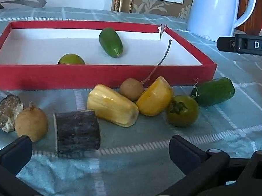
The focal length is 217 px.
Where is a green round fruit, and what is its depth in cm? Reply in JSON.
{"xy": [71, 59], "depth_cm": 25.1}
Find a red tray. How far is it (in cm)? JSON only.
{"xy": [74, 78], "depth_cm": 24.5}
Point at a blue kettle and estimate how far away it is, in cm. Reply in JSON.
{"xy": [218, 7], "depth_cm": 54.1}
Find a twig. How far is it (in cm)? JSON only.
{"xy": [155, 68], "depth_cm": 25.9}
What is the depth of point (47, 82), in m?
0.24
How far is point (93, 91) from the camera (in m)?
0.21
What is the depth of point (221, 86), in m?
0.25
